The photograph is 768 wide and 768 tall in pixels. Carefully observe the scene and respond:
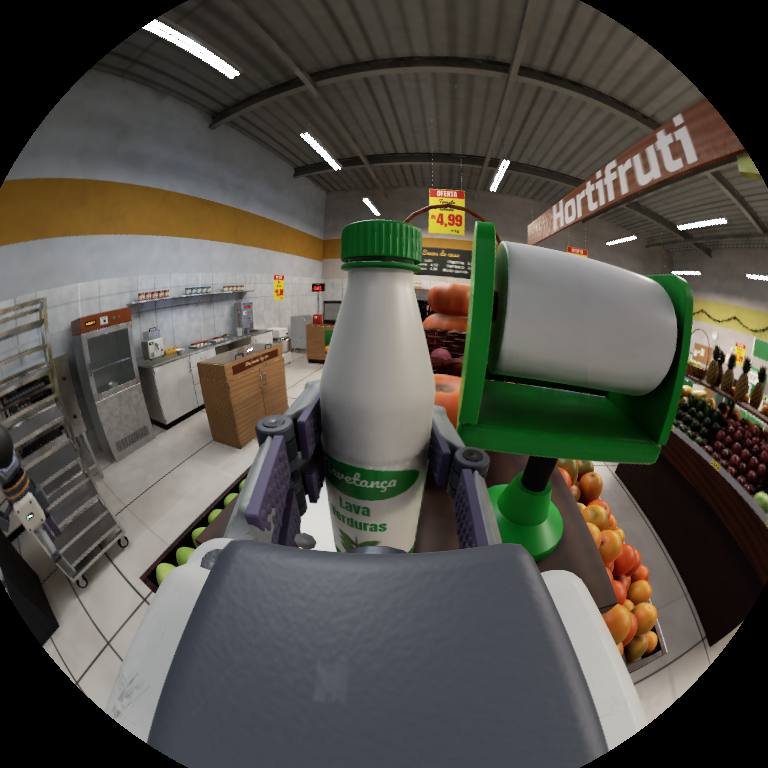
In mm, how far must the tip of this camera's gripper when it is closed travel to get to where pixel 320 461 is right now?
31

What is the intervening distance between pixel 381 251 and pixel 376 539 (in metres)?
0.130

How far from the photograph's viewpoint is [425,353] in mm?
102

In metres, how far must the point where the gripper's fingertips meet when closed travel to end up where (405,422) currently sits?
0.037

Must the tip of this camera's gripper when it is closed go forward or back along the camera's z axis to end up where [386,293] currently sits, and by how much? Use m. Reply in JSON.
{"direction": "back", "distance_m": 0.040}

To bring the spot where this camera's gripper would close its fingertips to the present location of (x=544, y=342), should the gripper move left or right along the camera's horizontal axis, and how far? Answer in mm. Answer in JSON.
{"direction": "right", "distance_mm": 100}

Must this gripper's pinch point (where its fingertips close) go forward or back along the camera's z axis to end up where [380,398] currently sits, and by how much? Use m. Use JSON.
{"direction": "back", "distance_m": 0.039}

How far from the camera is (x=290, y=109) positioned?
2.400 m

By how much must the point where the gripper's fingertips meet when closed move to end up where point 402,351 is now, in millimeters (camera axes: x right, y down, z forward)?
(11, -37, -37)

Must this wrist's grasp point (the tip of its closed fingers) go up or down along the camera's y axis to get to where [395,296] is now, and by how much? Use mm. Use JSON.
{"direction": "up", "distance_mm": 57}

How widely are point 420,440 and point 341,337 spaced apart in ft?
0.172

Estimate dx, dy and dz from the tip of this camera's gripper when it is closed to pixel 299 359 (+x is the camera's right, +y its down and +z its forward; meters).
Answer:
(-1.975, -0.599, 5.721)

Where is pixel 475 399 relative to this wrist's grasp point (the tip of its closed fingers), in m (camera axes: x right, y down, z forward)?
(0.060, -0.016, 0.022)

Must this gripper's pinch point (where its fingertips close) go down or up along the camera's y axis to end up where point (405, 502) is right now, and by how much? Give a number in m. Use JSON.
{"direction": "down", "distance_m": 0.030}

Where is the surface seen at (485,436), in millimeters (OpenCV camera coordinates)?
(65, 34, 156)

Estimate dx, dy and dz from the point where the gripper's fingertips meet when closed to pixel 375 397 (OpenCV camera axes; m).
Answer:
(0.001, -0.021, -0.039)

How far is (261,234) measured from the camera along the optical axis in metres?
4.440

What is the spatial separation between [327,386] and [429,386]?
40mm

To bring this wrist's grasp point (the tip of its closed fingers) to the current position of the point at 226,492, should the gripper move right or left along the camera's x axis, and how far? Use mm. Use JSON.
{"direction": "left", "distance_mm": 525}

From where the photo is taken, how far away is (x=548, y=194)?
481.9cm
